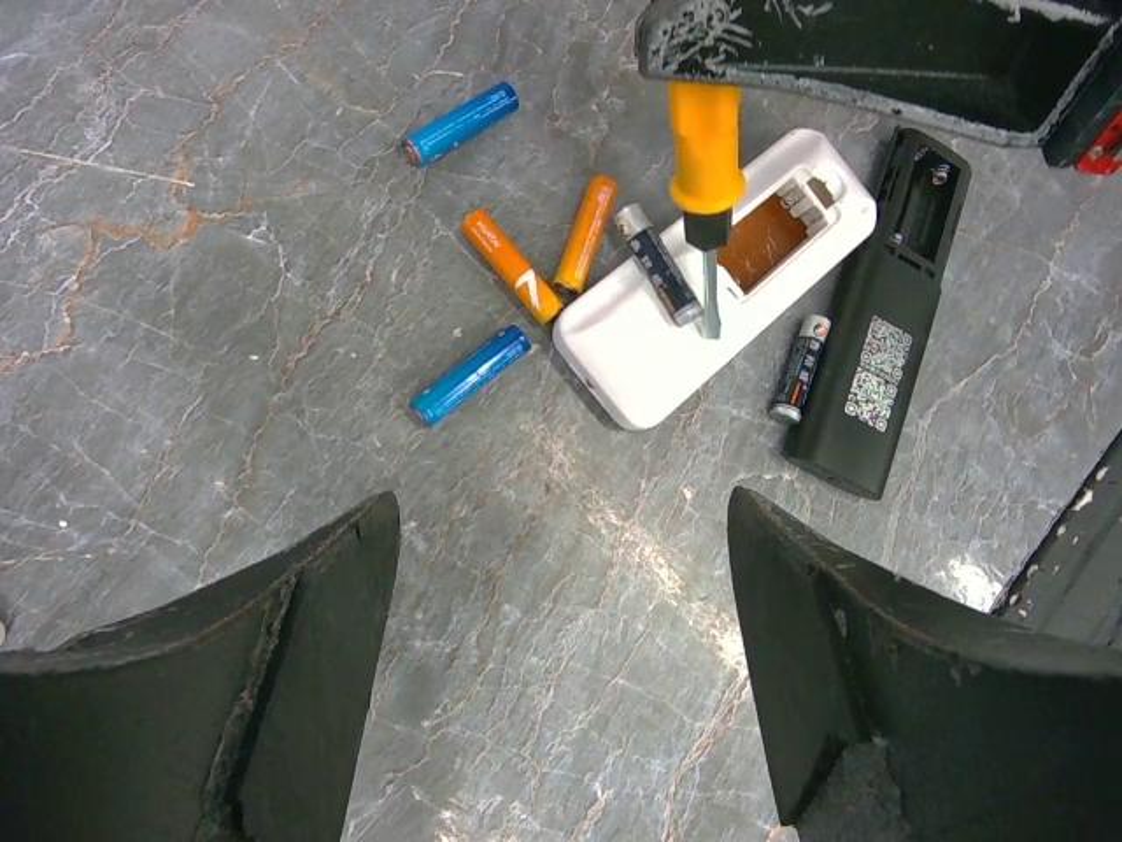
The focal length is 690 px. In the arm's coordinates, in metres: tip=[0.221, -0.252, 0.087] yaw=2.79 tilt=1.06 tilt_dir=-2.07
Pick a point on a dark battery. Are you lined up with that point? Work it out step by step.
Dark battery: pixel (803, 355)
Going straight down, the gripper lands at: (503, 522)
Offset right in the picture ≈ 0.110 m
Offset up in the picture ≈ 0.061 m
Picture right, in the arm's axes = (cos(yaw), sin(yaw)) = (cos(2.79), sin(2.79)) = (-0.939, 0.344)
Picture up, in the arm's axes = (-sin(yaw), cos(yaw)) = (-0.344, -0.939)
Move = offset right × picture right + offset up × picture up = 0.110 × (-0.939, 0.344) + 0.061 × (-0.344, -0.939) = (-0.124, -0.019) m
Target = tip + move = (0.221, -0.252) + (-0.124, -0.019) = (0.097, -0.271) m
Distance to move = √((-0.124)² + (-0.019)²) = 0.125 m
Lined up (within 0.02 m)? 0.125 ≥ 0.02, so no
